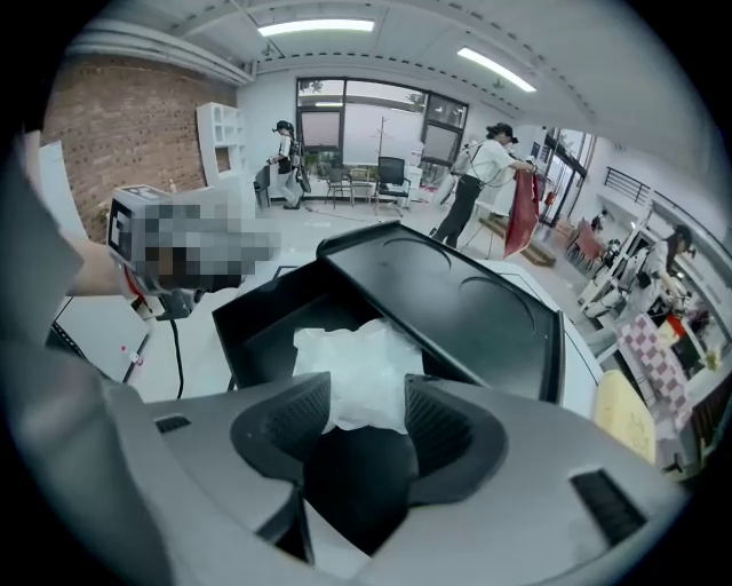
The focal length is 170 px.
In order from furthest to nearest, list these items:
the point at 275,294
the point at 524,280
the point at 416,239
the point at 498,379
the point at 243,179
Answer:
the point at 243,179, the point at 524,280, the point at 416,239, the point at 275,294, the point at 498,379

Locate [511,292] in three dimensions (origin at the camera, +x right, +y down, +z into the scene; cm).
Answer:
(15.4, 0.4, 15.0)

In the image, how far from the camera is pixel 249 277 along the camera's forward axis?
0.800ft

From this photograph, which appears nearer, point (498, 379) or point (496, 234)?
point (498, 379)

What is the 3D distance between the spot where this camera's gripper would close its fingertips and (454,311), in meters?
0.088

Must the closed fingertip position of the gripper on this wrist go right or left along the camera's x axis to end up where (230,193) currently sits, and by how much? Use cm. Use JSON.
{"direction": "left", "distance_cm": 208.1}

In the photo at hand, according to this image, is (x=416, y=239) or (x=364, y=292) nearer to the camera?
(x=364, y=292)

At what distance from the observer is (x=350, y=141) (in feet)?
9.755

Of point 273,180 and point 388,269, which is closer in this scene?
point 388,269

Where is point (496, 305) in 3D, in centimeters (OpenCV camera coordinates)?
(12.0, 1.5, 13.5)

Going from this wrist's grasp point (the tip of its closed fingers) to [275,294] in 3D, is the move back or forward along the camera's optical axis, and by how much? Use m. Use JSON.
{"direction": "forward", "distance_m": 0.054}

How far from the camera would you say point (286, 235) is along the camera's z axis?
2.362 meters

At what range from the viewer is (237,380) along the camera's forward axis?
93mm

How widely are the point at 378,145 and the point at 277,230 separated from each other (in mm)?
2740

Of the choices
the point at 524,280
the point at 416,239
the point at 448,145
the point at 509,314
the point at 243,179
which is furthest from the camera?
the point at 448,145

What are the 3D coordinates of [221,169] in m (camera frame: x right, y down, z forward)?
(-2.552, -2.110, 2.161)

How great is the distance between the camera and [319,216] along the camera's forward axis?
9.466 ft

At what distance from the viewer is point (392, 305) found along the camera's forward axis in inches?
5.08

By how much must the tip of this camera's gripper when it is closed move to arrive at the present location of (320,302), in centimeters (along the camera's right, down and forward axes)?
(-4.7, -3.6, 9.8)

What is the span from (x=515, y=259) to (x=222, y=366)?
11.092ft

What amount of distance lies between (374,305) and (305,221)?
118.75 inches

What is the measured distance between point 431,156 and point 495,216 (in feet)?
7.081

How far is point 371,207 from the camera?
10.773ft

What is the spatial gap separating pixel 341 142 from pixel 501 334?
428.0cm

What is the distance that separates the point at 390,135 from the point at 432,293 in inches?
164.46

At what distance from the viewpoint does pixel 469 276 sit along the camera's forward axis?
164 mm

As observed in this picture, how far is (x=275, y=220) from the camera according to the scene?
8.954ft
